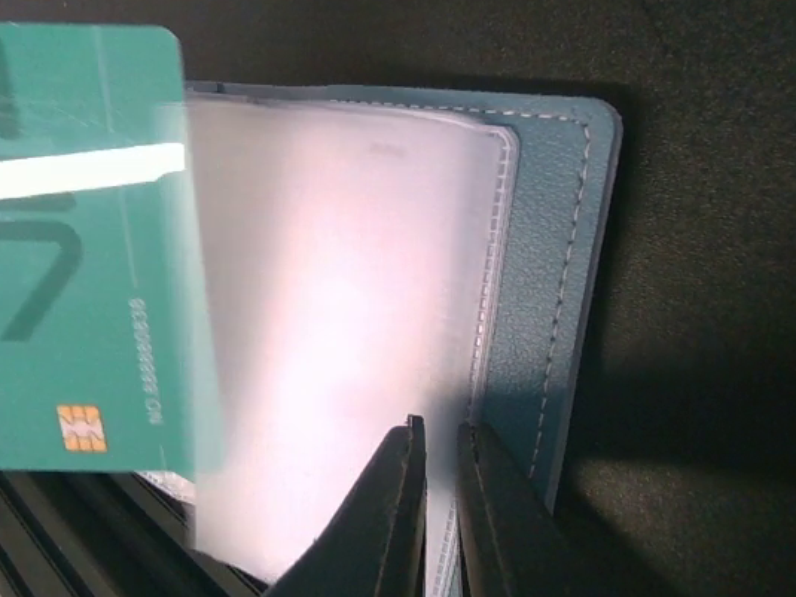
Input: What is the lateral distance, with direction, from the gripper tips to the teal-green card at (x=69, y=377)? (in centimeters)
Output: Approximately 6.9 cm to the left.
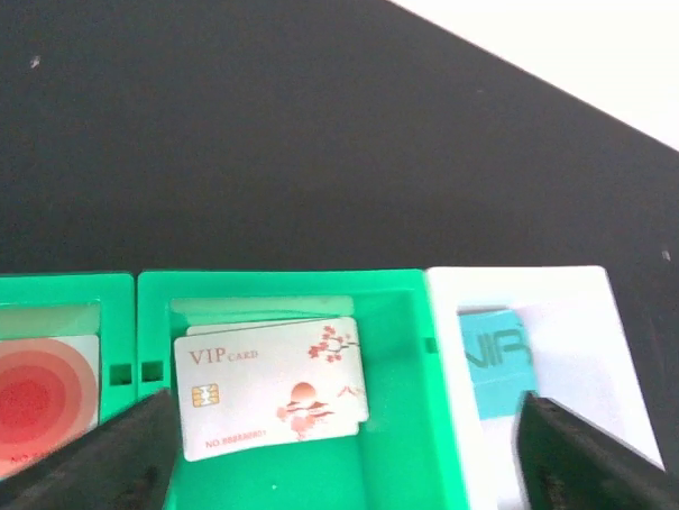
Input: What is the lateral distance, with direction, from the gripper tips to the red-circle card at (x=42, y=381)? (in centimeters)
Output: Approximately 12.7 cm to the left.
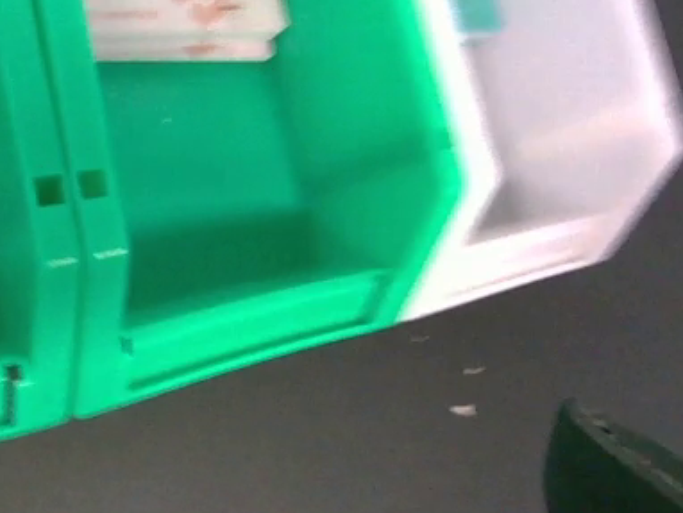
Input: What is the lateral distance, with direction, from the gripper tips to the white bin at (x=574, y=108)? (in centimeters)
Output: Approximately 14.0 cm to the right.
